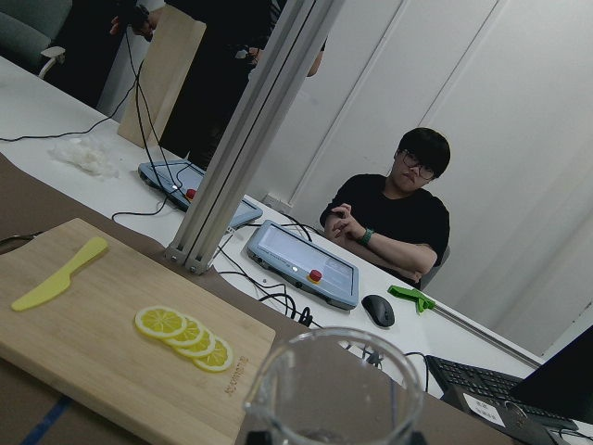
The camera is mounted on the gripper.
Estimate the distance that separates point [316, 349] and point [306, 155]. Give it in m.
That's roughly 2.25 metres.
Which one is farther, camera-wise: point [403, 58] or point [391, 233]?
The farther one is point [403, 58].
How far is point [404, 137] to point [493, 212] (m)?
About 1.13 metres.
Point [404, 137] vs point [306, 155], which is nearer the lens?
Point [404, 137], I think.
